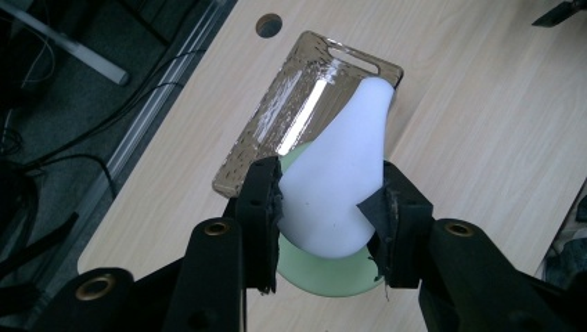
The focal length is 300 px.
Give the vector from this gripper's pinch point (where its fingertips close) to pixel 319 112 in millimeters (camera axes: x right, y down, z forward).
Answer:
(31, -92, 363)

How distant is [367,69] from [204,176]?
31.1 cm

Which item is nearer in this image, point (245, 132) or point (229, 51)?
point (245, 132)

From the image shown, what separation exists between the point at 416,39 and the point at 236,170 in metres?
0.34

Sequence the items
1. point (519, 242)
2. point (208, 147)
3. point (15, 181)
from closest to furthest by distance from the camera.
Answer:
point (519, 242) < point (208, 147) < point (15, 181)

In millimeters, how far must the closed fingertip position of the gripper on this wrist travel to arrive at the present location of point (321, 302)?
366

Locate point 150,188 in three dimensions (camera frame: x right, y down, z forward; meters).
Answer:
(-0.250, 0.039, 0.523)

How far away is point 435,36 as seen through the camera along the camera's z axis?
459mm

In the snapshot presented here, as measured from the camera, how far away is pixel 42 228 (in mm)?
1309

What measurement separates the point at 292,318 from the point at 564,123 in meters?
0.46

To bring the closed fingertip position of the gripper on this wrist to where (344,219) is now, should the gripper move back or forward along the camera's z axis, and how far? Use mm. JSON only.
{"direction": "back", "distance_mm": 19}

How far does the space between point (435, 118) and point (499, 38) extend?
0.504 ft

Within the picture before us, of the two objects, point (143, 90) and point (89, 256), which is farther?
point (143, 90)

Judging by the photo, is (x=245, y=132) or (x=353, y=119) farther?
(x=245, y=132)

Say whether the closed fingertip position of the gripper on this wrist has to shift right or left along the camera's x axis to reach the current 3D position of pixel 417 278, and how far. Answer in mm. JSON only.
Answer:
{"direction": "right", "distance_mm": 24}

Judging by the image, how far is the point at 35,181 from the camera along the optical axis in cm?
136.2

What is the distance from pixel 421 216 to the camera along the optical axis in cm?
7.7

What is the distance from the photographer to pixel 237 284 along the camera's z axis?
5.4cm

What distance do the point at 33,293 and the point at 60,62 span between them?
106.0cm

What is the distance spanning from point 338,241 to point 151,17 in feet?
5.26

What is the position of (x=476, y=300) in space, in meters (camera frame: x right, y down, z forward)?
(0.031, 0.023, 0.050)

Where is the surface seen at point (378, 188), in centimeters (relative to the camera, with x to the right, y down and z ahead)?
(2.7, 0.7, 9.5)

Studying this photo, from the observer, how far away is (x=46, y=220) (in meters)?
1.31

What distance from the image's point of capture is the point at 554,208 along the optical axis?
383 mm

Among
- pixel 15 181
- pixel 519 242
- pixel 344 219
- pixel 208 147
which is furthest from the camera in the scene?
pixel 15 181

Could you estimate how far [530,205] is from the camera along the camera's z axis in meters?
0.39

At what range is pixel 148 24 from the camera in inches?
48.64
